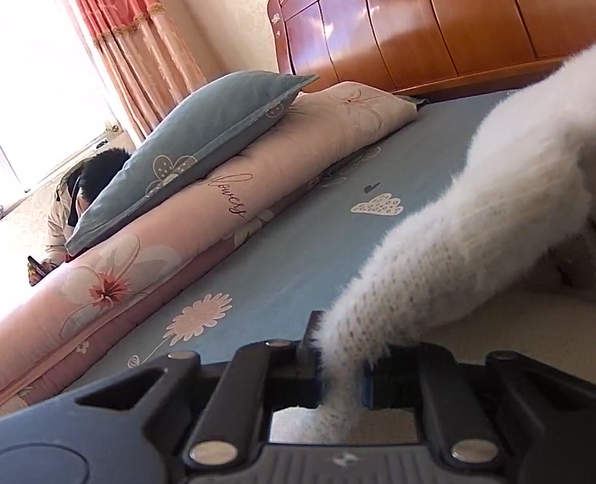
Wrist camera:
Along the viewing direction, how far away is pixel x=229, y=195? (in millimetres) Around 953 mm.
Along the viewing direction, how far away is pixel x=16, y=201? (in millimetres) Around 2119 mm.
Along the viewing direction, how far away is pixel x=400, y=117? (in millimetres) Around 1137 mm.
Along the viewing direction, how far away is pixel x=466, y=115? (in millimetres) Around 991 mm.
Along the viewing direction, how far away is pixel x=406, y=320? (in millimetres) Around 105 mm.
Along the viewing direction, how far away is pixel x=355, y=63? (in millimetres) Around 1404 mm.
